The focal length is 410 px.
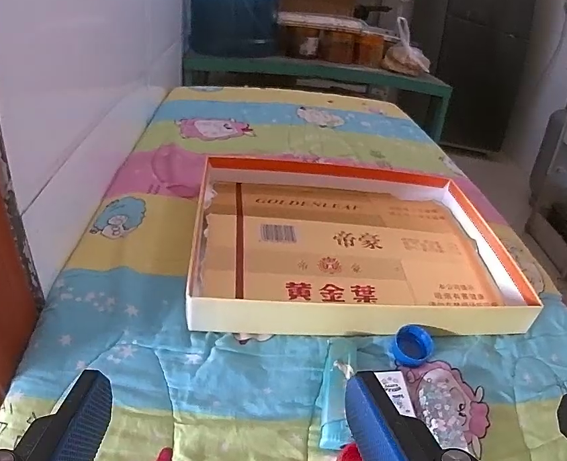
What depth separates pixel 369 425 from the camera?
0.312 feet

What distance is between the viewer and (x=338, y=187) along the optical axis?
48.4 cm

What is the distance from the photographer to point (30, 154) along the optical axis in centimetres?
25.3

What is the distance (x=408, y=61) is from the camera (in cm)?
116.3

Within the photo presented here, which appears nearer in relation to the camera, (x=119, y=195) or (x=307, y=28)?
(x=119, y=195)

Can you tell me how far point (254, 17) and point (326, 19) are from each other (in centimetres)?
21.7

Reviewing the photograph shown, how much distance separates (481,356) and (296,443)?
0.166 metres

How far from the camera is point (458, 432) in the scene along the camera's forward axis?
0.716ft

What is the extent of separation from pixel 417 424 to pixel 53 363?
24.3 centimetres

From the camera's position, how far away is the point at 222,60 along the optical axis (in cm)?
109.0

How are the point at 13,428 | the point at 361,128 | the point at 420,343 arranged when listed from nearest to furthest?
the point at 13,428, the point at 420,343, the point at 361,128

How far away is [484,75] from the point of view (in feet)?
6.653

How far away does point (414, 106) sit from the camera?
2.331 meters

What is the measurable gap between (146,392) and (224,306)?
77mm

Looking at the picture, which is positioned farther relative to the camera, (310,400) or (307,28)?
(307,28)

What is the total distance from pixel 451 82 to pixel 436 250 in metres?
1.993

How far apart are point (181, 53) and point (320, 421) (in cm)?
102.1

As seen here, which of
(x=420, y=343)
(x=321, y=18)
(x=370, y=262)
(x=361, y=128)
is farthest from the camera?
(x=321, y=18)

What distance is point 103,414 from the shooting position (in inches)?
3.81

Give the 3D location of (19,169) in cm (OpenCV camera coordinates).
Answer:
(-17.7, -4.6, 24.0)

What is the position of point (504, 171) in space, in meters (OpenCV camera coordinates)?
(1.295, -0.361, 2.163)

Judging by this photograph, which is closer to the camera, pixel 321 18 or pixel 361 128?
pixel 361 128

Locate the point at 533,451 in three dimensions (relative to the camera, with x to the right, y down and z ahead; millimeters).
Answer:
(185, 149, 226)
